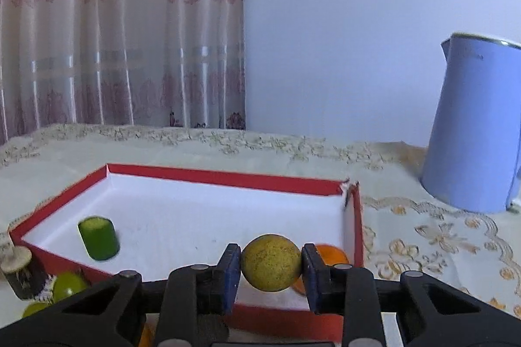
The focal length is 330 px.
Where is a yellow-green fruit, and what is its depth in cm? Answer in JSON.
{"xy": [272, 262], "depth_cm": 12.9}
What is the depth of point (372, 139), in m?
1.092
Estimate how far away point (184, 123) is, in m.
1.265
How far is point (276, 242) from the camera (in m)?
0.135
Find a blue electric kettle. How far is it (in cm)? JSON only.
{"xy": [477, 162], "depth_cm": 35.6}
